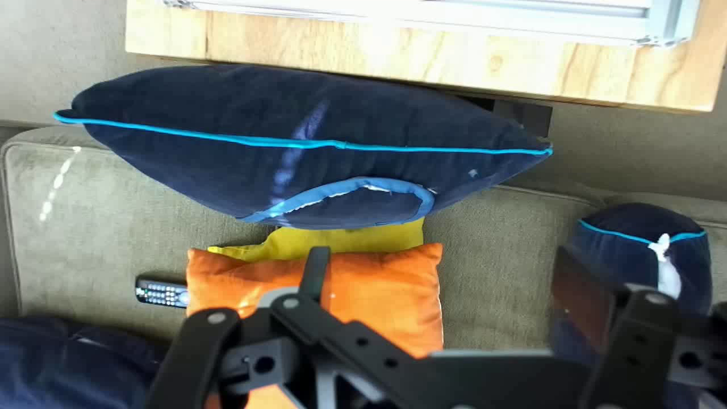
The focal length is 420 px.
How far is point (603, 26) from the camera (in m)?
0.374
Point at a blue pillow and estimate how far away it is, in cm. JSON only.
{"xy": [304, 149], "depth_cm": 40.1}
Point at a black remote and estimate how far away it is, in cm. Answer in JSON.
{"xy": [162, 293], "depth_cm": 78.0}
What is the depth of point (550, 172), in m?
1.077
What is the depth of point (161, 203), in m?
0.774
